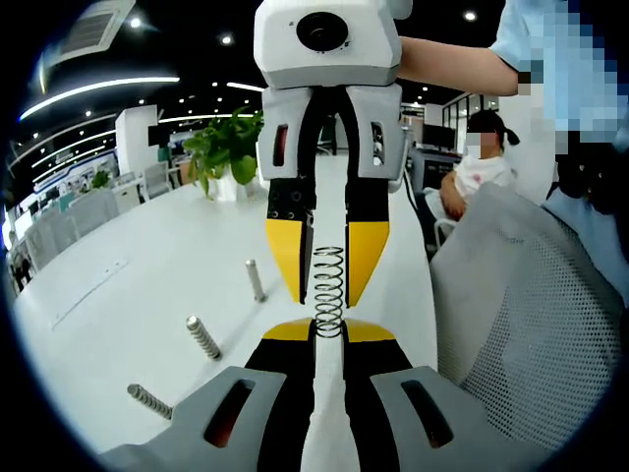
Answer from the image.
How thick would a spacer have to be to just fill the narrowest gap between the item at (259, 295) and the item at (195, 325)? 8.5 cm
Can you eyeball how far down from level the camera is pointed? 28°
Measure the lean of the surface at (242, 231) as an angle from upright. 90°
